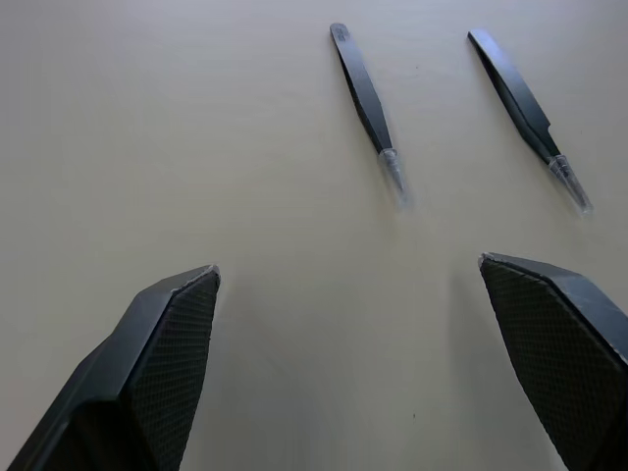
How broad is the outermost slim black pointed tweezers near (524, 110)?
1.2 centimeters.

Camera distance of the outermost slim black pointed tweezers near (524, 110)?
14.8 centimeters.

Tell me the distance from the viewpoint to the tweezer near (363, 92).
14.8 centimeters.

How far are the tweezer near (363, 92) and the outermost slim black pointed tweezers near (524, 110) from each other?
6.2 centimeters.

